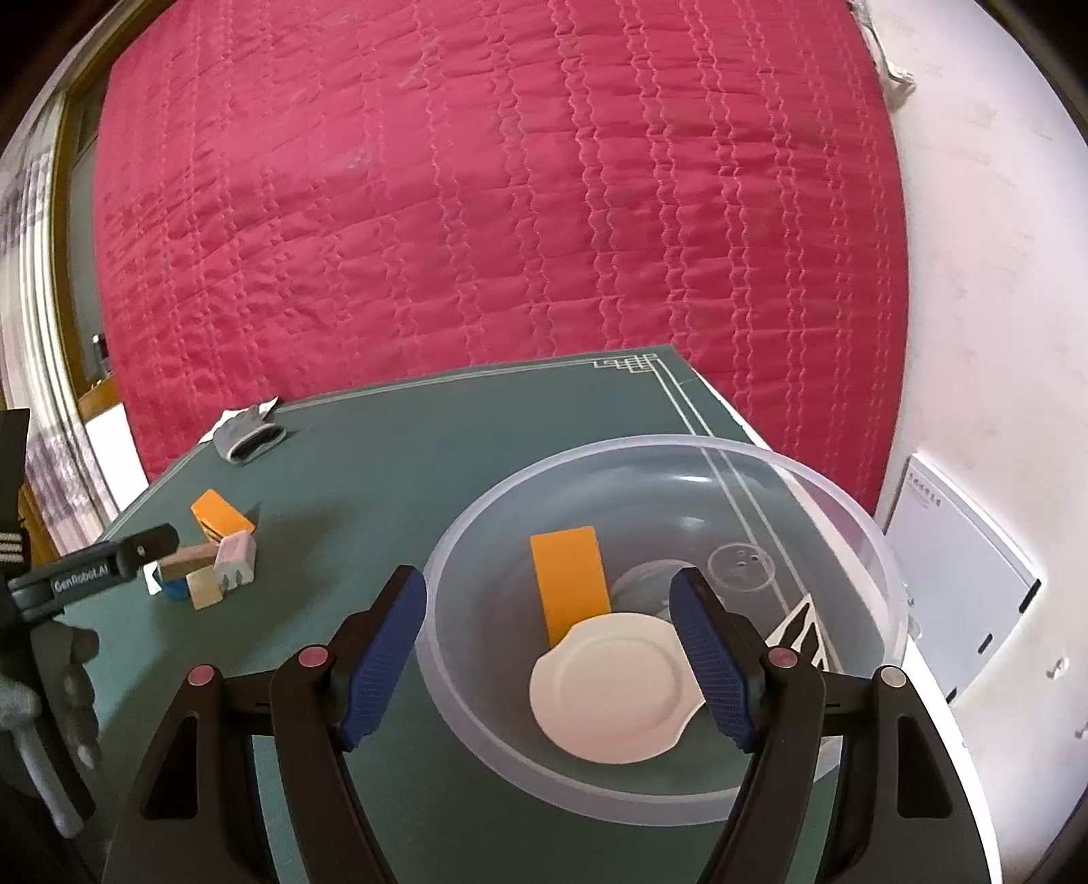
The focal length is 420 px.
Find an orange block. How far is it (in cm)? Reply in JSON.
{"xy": [568, 566], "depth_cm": 18.4}
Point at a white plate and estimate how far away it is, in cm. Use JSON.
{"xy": [613, 695], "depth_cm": 13.4}
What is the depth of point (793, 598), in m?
0.176
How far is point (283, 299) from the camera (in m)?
0.544
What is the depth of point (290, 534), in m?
0.286
